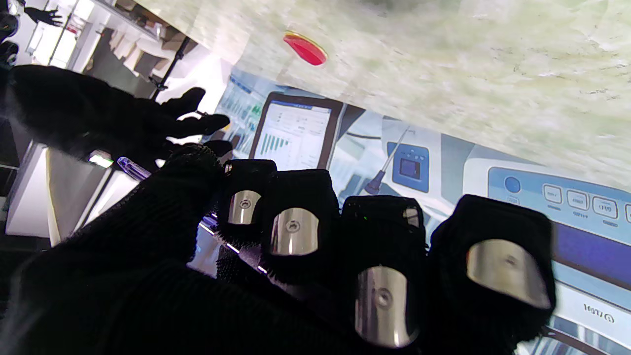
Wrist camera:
Q: Of the two, the spot at column 574, row 27 and the spot at column 50, row 27, which one is farther back?
A: The spot at column 50, row 27
Q: When you look at this picture and think about how far things are from the camera, which would you say is nearer, the spot at column 389, row 17 or the spot at column 509, row 144?
A: The spot at column 389, row 17
Q: What is the depth value of the spot at column 390, row 121?
A: Around 72.0 cm
Q: Depth of the spot at column 590, row 247 from the viewer?
A: Around 42.3 cm
Q: depth of the spot at column 501, row 228
A: Around 6.1 cm
Q: how far apart the spot at column 509, row 144 and the spot at column 501, row 228
A: Around 49.7 cm
